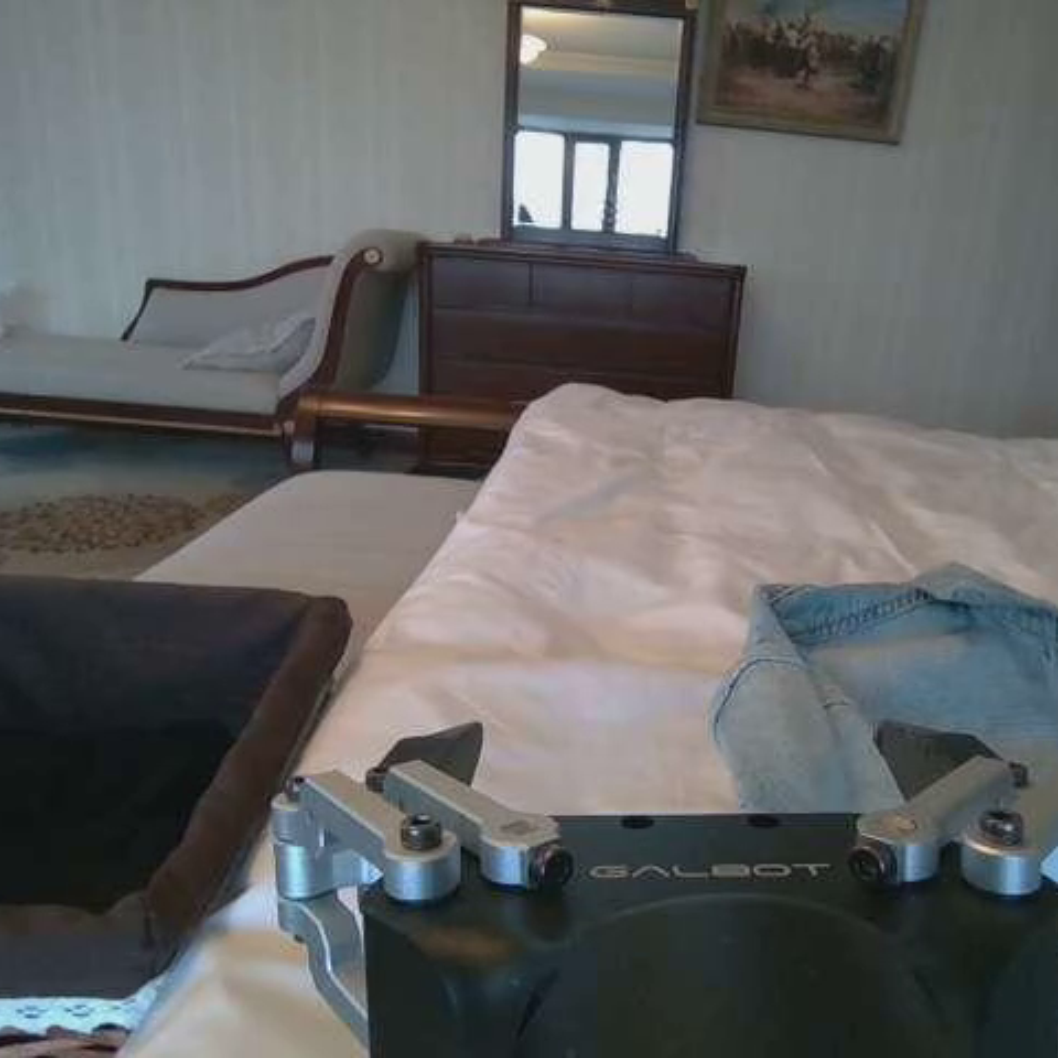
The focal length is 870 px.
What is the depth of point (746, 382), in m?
3.739
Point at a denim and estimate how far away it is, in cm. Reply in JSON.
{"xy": [981, 666], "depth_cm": 48.3}
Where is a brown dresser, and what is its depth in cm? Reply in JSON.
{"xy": [523, 320], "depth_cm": 315.2}
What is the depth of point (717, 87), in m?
3.364
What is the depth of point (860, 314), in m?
3.662
